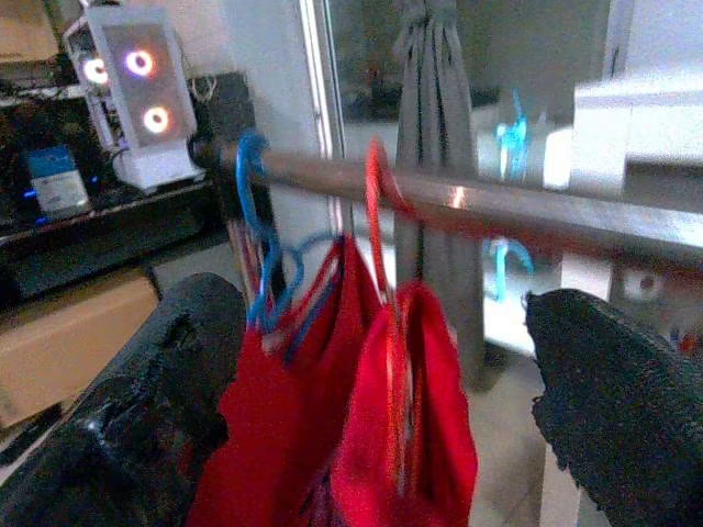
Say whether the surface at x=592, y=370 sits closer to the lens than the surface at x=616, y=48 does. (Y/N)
Y
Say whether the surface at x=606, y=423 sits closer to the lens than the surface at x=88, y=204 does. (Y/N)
Y
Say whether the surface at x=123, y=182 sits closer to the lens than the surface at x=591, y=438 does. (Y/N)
N
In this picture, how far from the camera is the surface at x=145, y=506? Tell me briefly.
Maybe 0.062 m.
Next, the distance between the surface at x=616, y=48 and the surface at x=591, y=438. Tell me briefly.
Close to 0.980 m.
